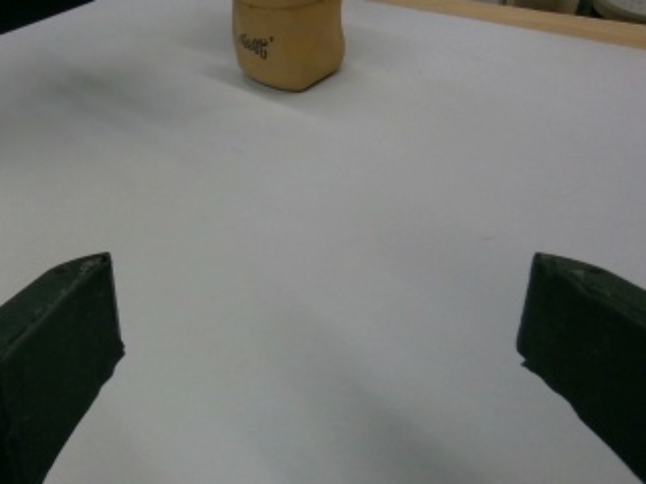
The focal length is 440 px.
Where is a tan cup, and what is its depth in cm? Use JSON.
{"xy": [289, 35], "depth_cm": 29.0}
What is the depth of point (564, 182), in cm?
21.4
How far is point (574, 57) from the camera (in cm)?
30.2
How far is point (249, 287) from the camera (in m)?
0.195
